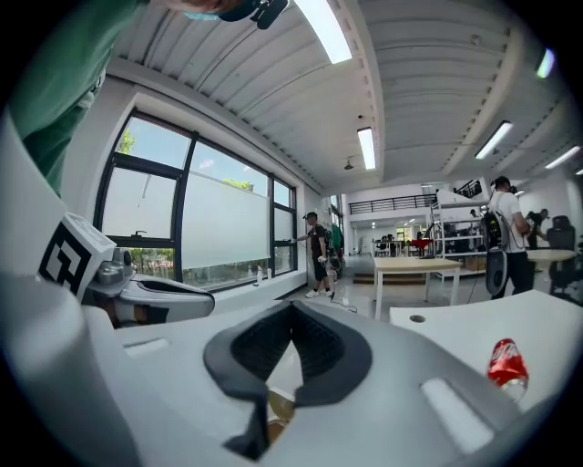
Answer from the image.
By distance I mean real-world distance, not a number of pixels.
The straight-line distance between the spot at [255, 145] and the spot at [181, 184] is 4 feet.
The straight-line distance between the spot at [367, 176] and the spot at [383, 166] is 3 feet.
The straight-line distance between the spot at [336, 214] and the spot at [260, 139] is 12 feet.
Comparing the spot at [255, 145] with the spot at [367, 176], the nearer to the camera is the spot at [255, 145].
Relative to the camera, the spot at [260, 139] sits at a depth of 7 feet.
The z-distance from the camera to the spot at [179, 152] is 4 feet.
